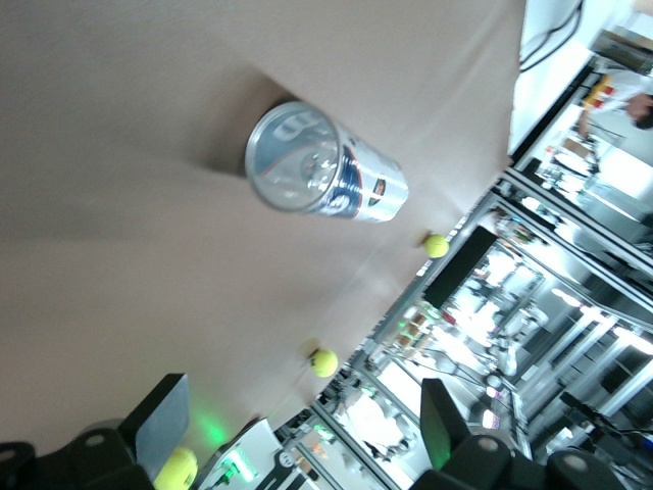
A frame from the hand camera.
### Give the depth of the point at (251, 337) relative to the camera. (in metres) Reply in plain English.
It's roughly 0.575 m from the lens.

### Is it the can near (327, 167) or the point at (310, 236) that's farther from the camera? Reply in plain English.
Looks like the point at (310, 236).

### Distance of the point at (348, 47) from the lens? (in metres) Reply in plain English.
That's 0.311 m.

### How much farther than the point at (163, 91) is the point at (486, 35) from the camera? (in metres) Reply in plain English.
About 0.291 m further away.

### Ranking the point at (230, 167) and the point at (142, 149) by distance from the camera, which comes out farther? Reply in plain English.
The point at (230, 167), it's more distant.

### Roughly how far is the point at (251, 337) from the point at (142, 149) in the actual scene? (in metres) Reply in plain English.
About 0.393 m, straight-line.

